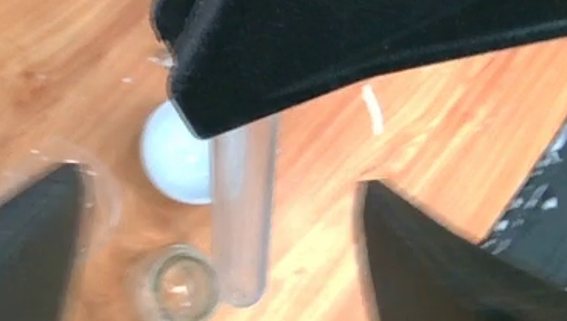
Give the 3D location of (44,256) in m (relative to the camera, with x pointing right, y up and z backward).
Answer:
(-0.042, -0.017, -0.117)

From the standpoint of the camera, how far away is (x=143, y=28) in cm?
41.0

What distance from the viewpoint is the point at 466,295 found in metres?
0.087

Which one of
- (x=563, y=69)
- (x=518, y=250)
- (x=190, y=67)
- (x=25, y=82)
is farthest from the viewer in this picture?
(x=563, y=69)

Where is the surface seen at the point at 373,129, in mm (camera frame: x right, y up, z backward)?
(58, 21, -446)

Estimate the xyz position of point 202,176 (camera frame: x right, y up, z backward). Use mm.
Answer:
(-47, -8, -388)

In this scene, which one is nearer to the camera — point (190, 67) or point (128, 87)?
point (190, 67)

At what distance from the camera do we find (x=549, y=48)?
1.648ft

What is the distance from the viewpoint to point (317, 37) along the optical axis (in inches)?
3.74

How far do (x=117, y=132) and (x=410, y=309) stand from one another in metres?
0.309

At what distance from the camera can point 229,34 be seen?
0.091 metres

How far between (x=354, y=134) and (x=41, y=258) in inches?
13.34

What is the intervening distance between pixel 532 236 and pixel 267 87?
1.333 feet

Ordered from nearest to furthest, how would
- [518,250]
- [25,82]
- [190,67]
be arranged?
[190,67] < [25,82] < [518,250]

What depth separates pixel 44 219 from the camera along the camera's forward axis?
0.115 metres

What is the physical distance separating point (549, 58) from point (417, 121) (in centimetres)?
12.3

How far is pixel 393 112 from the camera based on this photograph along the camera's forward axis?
0.453 metres

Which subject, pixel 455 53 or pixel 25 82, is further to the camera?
pixel 25 82

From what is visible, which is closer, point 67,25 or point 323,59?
point 323,59

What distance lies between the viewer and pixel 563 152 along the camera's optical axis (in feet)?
1.599

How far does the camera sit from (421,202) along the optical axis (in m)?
0.447
